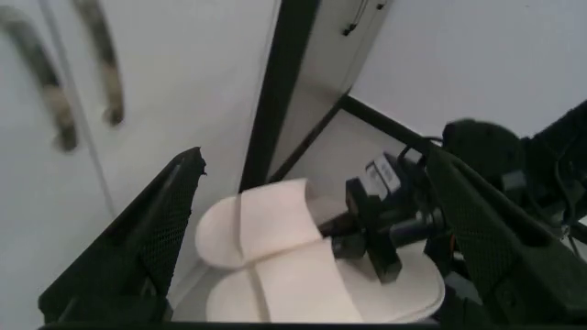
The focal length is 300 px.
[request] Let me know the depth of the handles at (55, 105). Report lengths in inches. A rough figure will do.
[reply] 7 inches
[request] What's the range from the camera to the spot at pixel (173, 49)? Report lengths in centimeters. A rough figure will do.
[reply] 26 centimeters
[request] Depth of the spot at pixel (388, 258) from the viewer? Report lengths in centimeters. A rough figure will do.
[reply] 29 centimeters
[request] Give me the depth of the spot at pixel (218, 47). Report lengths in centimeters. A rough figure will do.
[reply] 31 centimeters
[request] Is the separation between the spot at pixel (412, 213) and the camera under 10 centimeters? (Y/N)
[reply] N
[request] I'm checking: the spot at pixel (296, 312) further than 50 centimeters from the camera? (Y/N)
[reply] N
